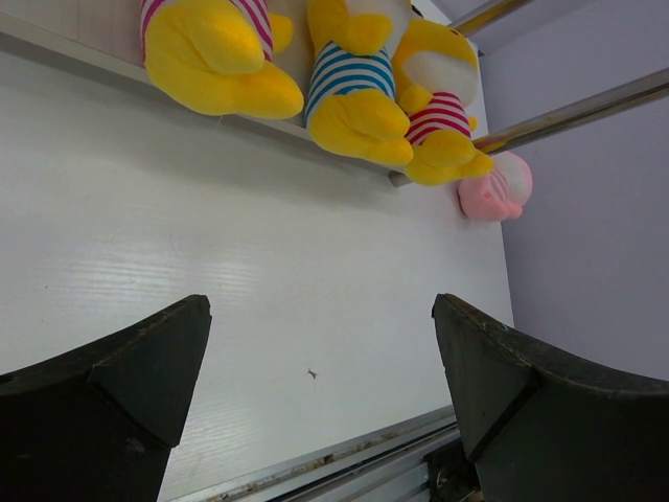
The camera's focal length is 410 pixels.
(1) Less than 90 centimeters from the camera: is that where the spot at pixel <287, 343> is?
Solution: yes
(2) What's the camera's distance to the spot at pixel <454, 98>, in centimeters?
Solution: Estimated at 42.5 centimeters.
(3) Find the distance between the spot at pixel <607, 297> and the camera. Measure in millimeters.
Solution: Roughly 721 millimeters from the viewpoint.
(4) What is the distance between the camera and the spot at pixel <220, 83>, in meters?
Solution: 0.235 meters.
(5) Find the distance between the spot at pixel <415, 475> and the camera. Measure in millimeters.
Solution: Estimated at 481 millimeters.
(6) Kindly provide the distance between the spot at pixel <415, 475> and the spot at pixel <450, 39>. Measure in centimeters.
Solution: ~48.9 centimeters
